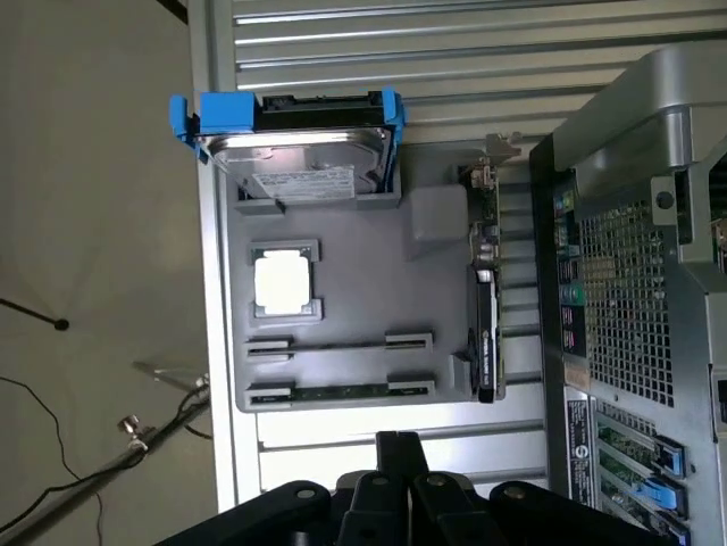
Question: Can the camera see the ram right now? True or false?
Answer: True.

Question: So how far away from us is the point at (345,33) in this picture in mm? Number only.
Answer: 383

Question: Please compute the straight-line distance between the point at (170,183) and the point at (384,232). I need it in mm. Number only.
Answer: 1060

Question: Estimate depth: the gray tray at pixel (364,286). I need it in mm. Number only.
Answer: 366

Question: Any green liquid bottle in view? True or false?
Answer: False.

